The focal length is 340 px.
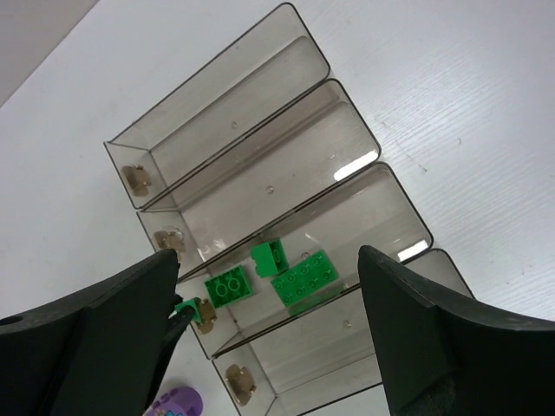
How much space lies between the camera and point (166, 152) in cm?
39.8

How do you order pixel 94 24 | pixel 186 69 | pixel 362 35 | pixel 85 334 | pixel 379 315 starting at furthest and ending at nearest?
pixel 94 24 > pixel 186 69 > pixel 362 35 > pixel 379 315 > pixel 85 334

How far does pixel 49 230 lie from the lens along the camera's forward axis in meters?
0.463

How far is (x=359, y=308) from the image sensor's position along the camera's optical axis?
33.4 cm

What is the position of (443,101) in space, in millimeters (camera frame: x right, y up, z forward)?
(147, 97, 304)

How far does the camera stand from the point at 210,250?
38.4cm

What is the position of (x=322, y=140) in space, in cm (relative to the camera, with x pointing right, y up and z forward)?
(4.3, 6.9, 34.0)

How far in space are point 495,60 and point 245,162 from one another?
24.6cm

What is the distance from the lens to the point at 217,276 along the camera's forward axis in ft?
1.169

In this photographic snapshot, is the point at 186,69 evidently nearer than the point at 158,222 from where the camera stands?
No

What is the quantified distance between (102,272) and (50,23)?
1.025ft

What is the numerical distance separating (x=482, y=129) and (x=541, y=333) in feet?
0.984

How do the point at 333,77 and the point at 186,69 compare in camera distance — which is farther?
the point at 186,69

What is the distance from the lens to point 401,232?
318mm

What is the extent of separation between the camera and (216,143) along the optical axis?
0.377 meters

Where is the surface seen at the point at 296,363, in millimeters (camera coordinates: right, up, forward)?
(18, -160, 357)

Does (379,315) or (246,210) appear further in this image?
(246,210)

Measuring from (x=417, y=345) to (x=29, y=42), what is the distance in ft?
1.764

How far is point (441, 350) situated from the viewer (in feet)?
0.240

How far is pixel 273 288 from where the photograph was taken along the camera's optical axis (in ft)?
1.183

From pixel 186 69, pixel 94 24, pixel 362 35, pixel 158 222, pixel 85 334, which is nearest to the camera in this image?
pixel 85 334

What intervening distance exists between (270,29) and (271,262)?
9.35 inches

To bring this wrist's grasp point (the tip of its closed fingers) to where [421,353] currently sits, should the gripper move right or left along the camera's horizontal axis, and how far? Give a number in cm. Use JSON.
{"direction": "right", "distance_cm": 4.0}

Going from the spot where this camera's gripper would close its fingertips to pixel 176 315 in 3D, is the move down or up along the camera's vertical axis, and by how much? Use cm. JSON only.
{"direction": "down", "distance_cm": 6.2}

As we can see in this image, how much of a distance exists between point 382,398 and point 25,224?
0.508 meters

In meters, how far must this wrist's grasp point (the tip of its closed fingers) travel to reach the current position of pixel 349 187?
0.202

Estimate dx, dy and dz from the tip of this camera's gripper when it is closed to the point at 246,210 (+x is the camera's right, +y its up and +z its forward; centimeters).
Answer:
(-3.0, 2.0, 21.9)
